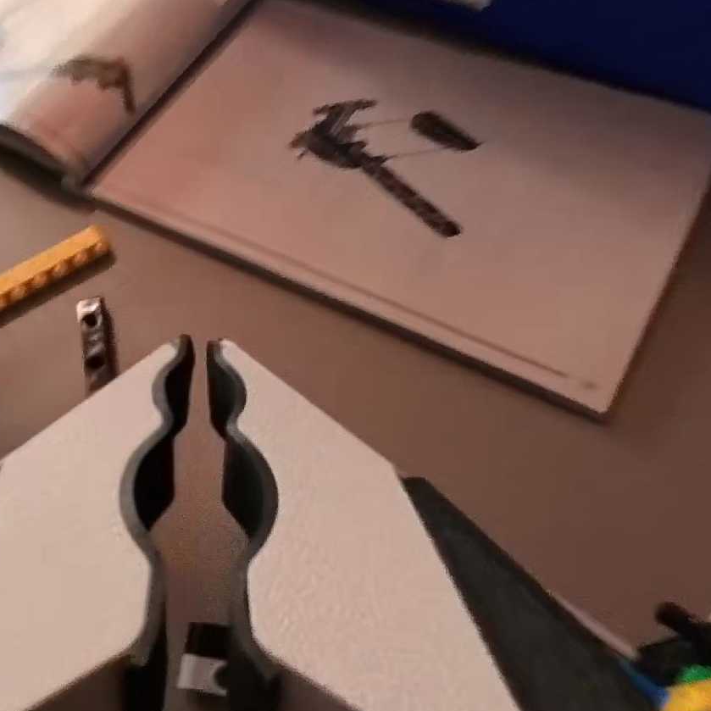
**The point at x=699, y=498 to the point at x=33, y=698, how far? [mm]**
Somewhere around 182 mm.

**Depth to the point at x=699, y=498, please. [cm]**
Maybe 19.9 cm.

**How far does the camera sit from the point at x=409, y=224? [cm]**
About 23.9 cm from the camera.

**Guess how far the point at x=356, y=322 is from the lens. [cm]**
It's 22.1 cm away.

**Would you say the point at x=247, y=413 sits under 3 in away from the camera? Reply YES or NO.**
NO

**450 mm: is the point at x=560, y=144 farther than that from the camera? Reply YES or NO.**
NO

